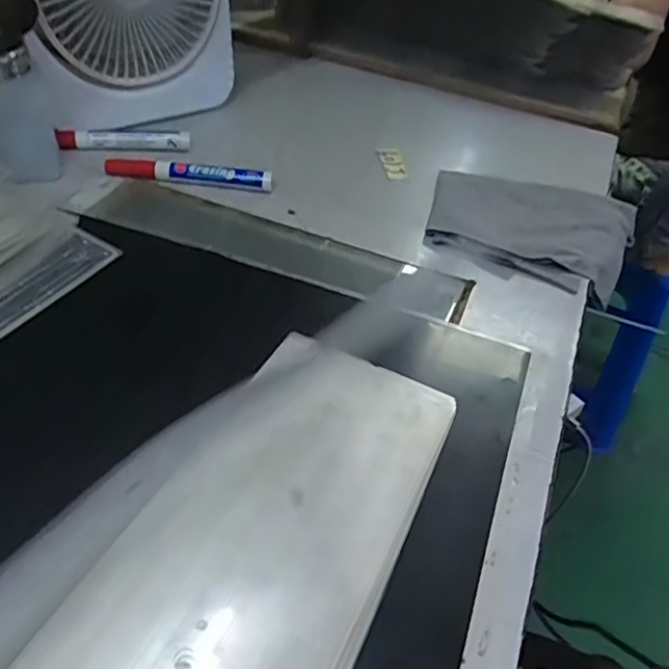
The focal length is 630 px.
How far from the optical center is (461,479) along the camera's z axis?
1.111ft

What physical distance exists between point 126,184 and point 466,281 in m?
0.299

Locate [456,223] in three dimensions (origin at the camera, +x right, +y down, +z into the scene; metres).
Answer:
(0.102, -0.092, 0.528)

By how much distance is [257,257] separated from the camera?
0.473 meters

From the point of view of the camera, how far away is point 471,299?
45.6cm

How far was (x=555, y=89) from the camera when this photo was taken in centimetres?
79.3

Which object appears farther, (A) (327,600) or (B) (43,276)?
(B) (43,276)

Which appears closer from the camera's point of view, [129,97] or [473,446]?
[473,446]

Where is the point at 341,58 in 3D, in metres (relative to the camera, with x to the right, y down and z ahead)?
(0.008, -0.346, 0.794)

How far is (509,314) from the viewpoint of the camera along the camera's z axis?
450mm

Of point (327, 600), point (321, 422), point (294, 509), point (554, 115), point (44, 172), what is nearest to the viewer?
point (327, 600)

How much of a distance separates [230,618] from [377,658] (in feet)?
0.212

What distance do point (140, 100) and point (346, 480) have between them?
17.23 inches

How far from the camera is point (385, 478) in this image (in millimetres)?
331

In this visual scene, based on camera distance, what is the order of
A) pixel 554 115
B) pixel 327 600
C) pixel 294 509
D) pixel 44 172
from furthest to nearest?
1. pixel 554 115
2. pixel 44 172
3. pixel 294 509
4. pixel 327 600

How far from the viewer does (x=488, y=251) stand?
50.3 centimetres

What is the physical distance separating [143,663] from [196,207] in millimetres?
367

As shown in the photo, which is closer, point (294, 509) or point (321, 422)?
point (294, 509)

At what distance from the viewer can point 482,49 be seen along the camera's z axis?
80.7 cm

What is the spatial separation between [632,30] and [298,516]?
0.735 metres

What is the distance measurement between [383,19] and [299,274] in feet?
2.116

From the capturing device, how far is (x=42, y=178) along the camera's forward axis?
53.2cm

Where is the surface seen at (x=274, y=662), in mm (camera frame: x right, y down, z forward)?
(-25, 135, 260)
